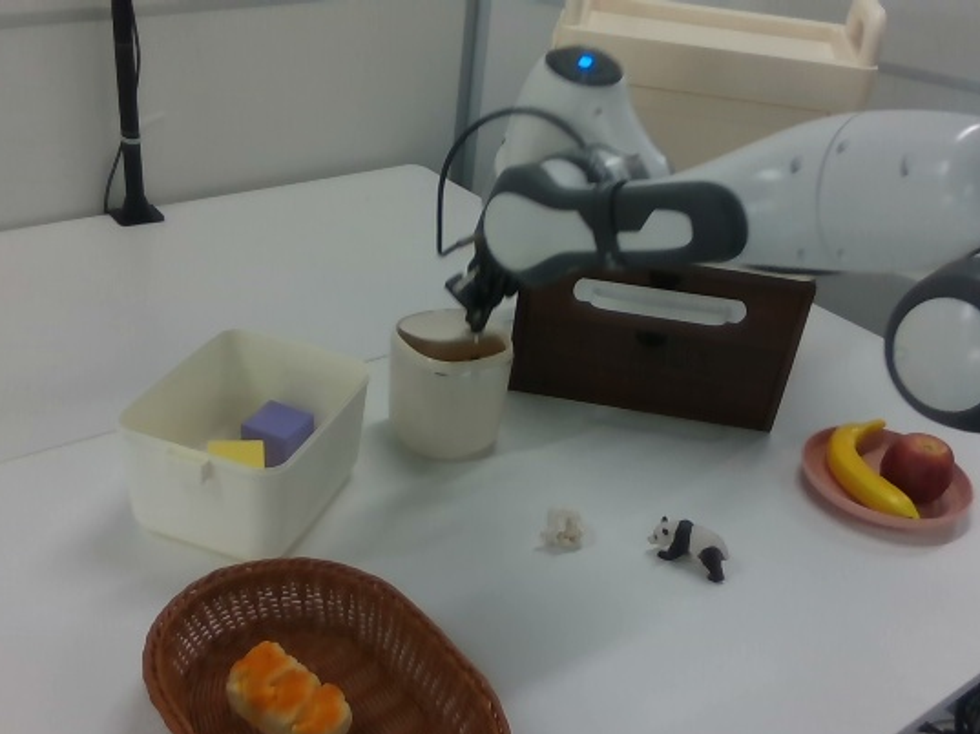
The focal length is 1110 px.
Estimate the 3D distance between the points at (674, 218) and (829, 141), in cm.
11.6
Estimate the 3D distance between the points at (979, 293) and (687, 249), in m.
0.229
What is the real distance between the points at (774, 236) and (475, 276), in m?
0.410
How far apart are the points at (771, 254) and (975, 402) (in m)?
0.203
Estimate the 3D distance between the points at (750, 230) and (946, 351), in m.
0.191
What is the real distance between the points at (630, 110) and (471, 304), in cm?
28.6
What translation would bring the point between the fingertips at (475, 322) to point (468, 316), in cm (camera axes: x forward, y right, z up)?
-2.1, -0.9, 0.4
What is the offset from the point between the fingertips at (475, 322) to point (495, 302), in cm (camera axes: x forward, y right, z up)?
-4.1, 2.0, 1.8
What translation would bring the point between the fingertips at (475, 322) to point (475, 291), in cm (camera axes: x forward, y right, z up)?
-4.6, -0.1, 2.9
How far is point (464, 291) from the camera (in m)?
1.142
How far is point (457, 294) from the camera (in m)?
1.141
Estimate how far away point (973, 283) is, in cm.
63.0
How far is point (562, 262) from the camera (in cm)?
90.1
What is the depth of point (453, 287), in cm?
114.3
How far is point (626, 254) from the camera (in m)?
0.849
